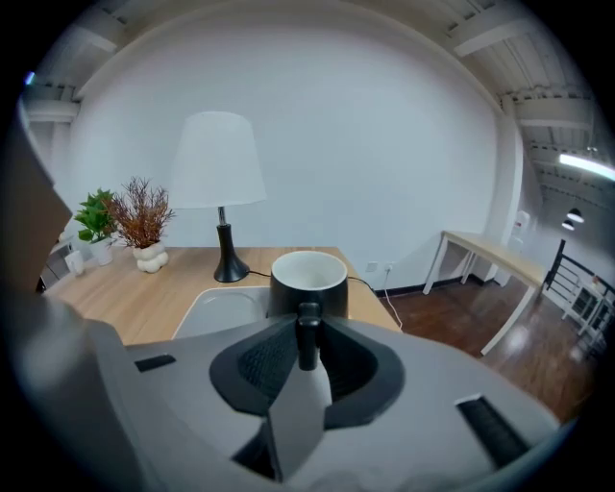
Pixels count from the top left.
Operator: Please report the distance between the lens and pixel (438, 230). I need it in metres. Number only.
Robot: 1.06
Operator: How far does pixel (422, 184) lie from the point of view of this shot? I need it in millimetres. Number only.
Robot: 907
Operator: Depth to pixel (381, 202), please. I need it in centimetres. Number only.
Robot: 94
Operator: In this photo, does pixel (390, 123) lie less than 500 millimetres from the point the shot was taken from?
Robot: No
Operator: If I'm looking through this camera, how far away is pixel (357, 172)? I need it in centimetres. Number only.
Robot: 86
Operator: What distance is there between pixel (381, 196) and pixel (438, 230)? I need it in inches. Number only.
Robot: 28
